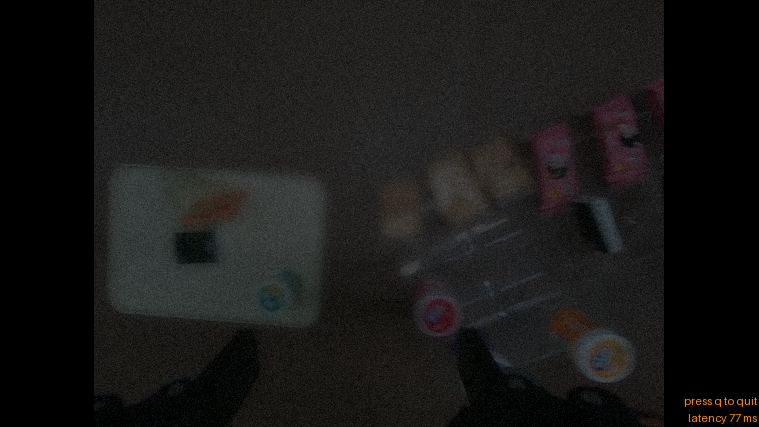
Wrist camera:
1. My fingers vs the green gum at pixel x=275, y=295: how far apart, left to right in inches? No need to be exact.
left 6 inches
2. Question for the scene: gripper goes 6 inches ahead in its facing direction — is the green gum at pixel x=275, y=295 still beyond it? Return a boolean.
true
